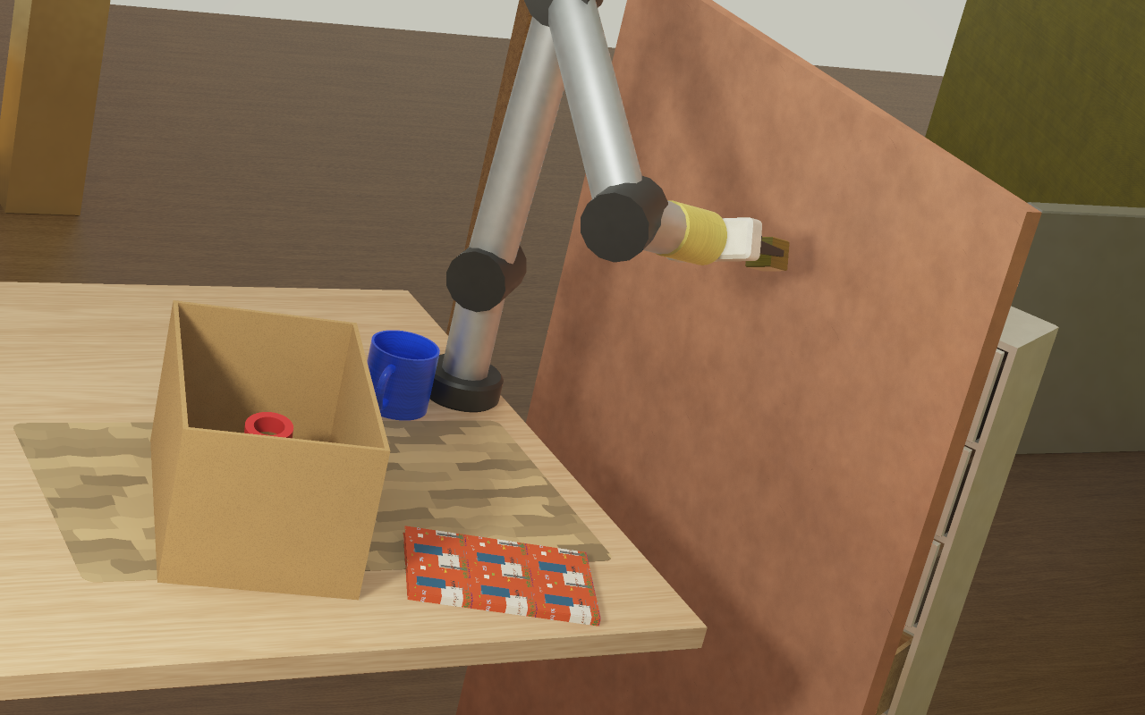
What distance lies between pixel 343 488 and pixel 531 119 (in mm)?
583

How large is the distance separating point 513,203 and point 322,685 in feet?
4.142

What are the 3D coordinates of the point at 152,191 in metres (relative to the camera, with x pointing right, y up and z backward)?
(-1.051, 0.415, -5.310)

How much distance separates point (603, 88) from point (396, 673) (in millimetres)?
1532

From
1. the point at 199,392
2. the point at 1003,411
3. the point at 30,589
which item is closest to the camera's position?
the point at 30,589

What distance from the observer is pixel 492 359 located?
4.832 metres

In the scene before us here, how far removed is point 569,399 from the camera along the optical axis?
2989 mm

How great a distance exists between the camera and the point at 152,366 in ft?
8.211

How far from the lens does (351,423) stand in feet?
7.402

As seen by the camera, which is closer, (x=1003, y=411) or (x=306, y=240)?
(x=1003, y=411)

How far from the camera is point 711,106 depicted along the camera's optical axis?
2.670 meters

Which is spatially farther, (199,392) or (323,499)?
(199,392)

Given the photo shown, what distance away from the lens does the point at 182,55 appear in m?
6.378

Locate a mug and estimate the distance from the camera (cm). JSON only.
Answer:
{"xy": [402, 373], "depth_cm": 249.3}

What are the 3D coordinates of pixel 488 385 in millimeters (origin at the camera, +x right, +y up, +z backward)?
(-102, -34, -2582)

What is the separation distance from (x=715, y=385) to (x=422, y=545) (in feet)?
1.855

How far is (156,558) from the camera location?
2.103 metres

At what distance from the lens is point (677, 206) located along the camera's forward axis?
2.288 meters
